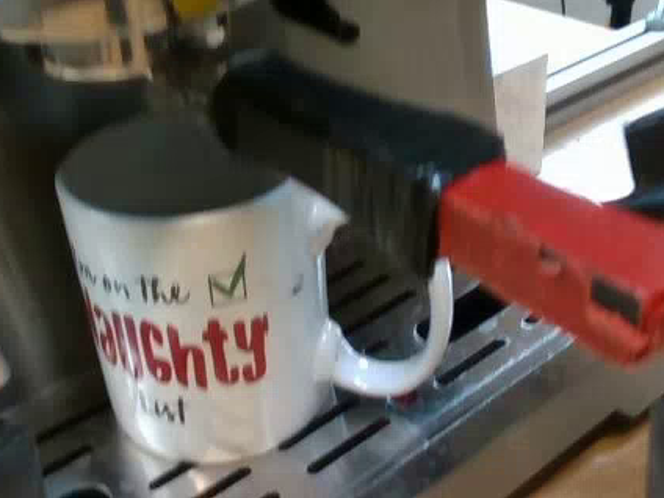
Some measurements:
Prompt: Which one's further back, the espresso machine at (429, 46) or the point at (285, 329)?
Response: The espresso machine at (429, 46) is deeper.

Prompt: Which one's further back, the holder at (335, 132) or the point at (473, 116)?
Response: The point at (473, 116) is deeper.

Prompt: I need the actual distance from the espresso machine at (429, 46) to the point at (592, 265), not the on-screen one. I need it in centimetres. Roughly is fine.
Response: About 27cm, straight-line.

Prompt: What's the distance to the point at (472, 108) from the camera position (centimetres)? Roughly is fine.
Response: Somewhere near 45cm.

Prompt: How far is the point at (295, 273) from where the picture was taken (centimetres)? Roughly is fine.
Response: The point at (295, 273) sits about 30cm away.

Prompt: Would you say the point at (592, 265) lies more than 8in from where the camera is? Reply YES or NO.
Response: NO

